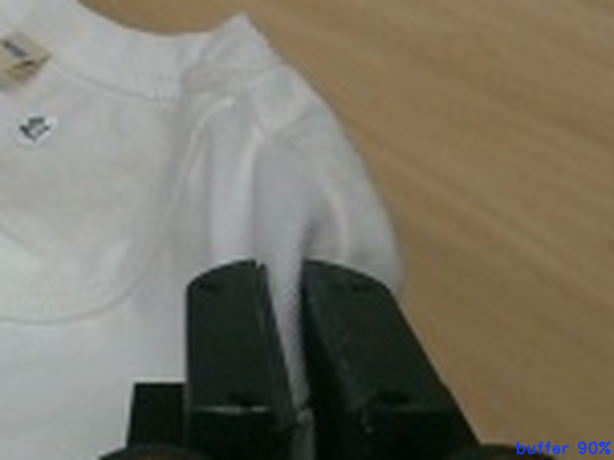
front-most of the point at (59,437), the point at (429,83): the point at (59,437)
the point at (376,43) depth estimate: 0.33 meters
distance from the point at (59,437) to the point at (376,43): 0.24 meters
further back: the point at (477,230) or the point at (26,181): the point at (477,230)
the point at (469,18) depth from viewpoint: 0.34 meters
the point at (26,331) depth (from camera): 0.15 meters
